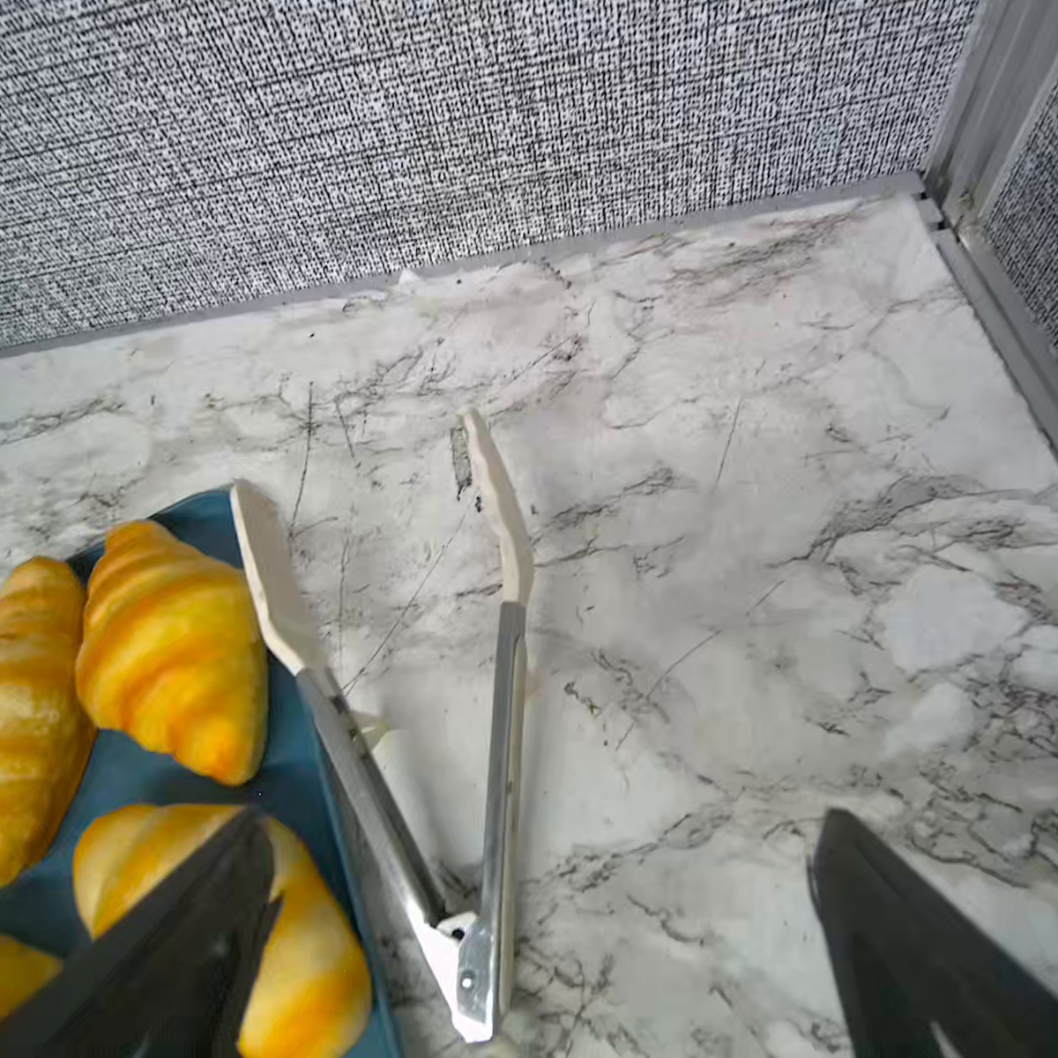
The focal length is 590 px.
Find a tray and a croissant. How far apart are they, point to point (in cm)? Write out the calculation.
Tray: pixel (28, 909), depth: about 24.5 cm
Croissant: pixel (169, 655), depth: about 24.7 cm
Difference across the image: about 11.4 cm
Depth difference = 24.7 - 24.5 = 0.2 cm
Straight-line distance = sqrt(difference across the image^2 + depth difference^2) = sqrt(11.4^2 + 0.2^2) = 11.4 cm
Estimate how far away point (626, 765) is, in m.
0.24
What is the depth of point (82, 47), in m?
0.33
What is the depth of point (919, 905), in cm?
7.4
